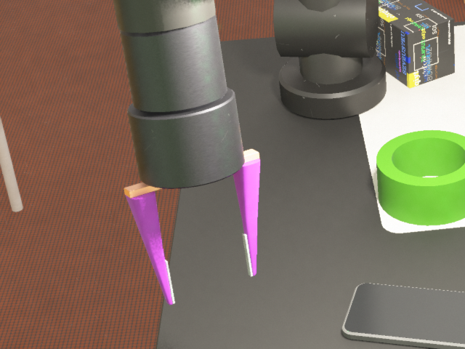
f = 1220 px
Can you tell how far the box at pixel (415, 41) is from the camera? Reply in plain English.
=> Approximately 1.44 m.
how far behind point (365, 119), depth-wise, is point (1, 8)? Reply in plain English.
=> Roughly 2.71 m farther from the camera.
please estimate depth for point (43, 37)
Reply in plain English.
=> It's roughly 3.89 m from the lens.
